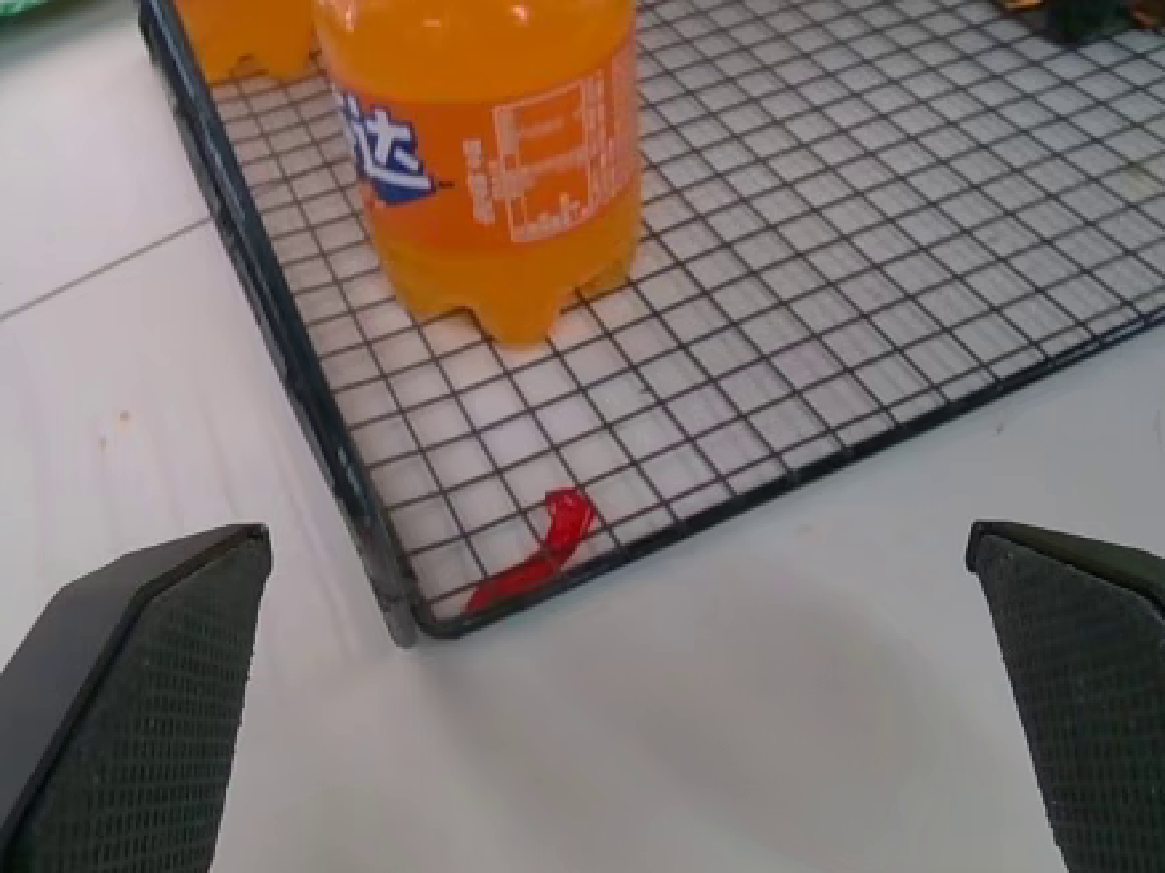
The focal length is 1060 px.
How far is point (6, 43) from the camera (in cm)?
35.1
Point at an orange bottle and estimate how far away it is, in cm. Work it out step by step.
Position in the image: (477, 67)
Edges: (335, 87), (634, 55)
Span in pixels = √((634 − 335)² + (87 − 55)²) = 301 px
Real span ≈ 5.7 cm
Distance = focal length × real span ÷ span in pixels = 1060 × 5.7 ÷ 301 = 20.1 cm
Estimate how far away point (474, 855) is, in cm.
17.1
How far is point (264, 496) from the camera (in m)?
0.22
